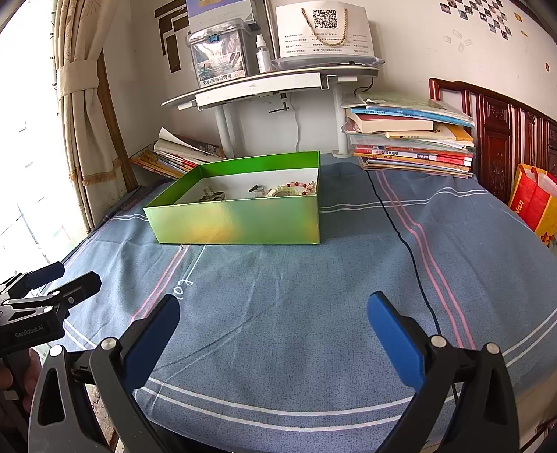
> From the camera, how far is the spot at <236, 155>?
Close to 70.7 cm.
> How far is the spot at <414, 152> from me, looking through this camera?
Looks like 42.7 cm.
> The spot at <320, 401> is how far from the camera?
Depth: 13.6 cm.
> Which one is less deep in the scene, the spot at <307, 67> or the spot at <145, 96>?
Should be the spot at <307, 67>.
